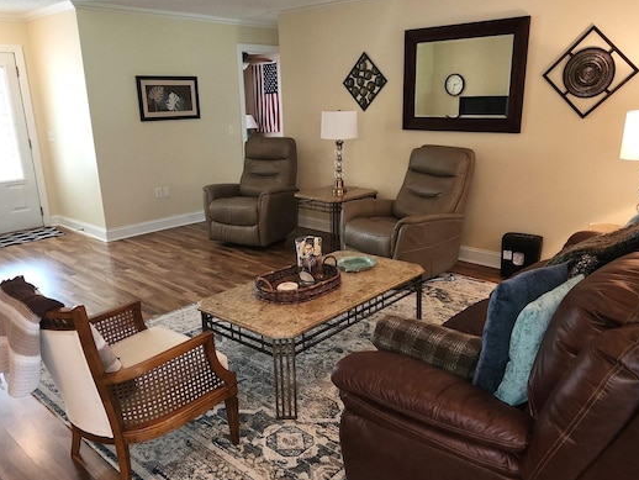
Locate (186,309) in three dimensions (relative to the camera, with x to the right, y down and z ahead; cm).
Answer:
(-94, 49, 353)

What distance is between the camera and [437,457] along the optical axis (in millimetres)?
1360

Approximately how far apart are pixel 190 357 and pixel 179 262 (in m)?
2.80

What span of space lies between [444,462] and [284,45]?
4949 mm

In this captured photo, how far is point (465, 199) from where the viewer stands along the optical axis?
13.3 ft

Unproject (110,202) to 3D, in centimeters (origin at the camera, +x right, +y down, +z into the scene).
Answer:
(-226, -40, 538)

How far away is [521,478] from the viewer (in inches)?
47.9

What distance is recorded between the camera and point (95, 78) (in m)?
5.06

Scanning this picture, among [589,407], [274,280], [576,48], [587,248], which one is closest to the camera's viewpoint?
[589,407]

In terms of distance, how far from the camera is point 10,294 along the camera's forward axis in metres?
1.66

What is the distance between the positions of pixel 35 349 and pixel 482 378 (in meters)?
1.40

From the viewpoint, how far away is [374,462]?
4.99ft

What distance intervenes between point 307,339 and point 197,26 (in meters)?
4.74

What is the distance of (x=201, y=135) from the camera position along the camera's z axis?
19.9 ft

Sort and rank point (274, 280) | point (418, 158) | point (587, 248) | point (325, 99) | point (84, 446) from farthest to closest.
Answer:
point (325, 99), point (418, 158), point (274, 280), point (84, 446), point (587, 248)

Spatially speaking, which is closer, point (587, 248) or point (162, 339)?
point (587, 248)

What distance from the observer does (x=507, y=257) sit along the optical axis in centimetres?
405

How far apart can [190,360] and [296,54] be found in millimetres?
4209

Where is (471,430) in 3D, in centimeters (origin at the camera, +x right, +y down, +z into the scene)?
(38, 48, 127)

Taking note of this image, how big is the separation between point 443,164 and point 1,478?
350cm

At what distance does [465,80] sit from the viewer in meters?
4.19

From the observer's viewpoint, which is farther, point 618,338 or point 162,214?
point 162,214

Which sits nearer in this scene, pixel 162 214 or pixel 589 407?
pixel 589 407
